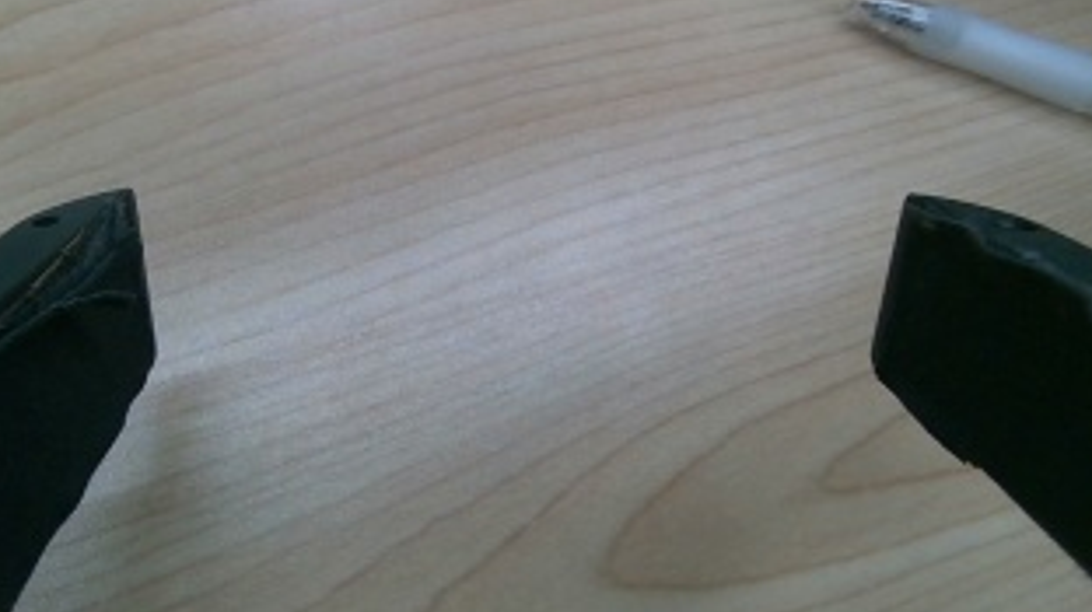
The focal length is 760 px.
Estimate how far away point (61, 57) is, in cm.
13.9
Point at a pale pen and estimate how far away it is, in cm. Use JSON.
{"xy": [1030, 64], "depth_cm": 16.8}
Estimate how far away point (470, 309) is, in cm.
12.6
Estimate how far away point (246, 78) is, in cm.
14.3
